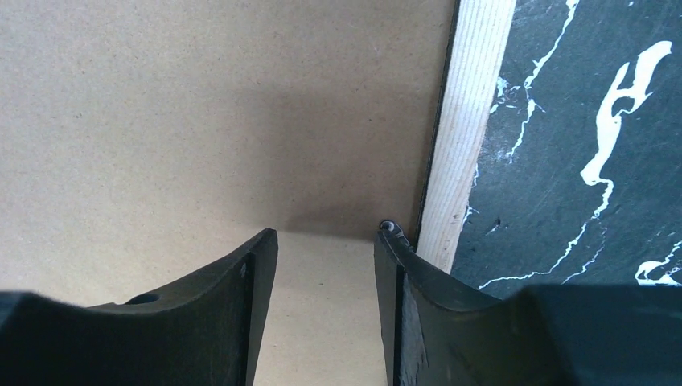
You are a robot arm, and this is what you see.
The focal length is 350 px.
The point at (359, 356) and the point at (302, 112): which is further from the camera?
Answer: point at (359, 356)
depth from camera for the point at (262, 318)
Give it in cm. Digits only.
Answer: 12.1
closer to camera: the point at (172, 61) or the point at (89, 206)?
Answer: point at (172, 61)
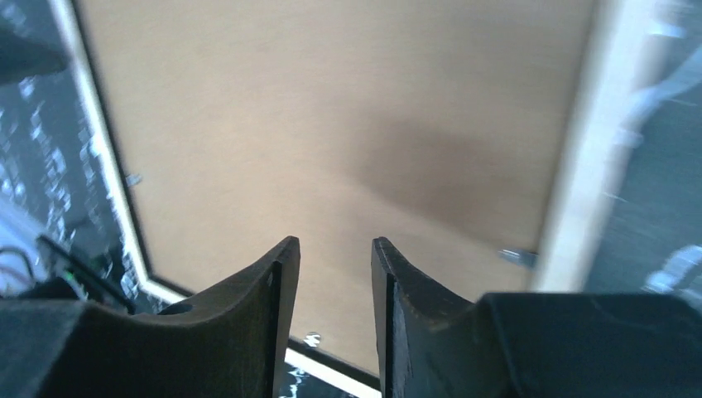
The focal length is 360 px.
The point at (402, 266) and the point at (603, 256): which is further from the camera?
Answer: point at (603, 256)
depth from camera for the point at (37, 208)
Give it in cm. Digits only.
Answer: 45.6
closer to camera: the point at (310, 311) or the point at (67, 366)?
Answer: point at (67, 366)
